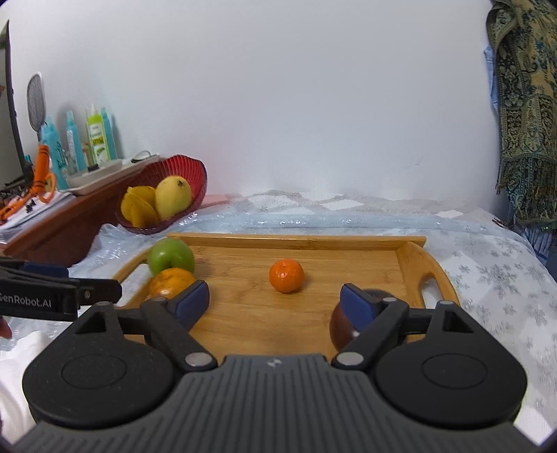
In the real world, how wide is the tangerine seen at [287, 273]? Tell me briefly. Answer: Around 3.7 cm, I'd say.
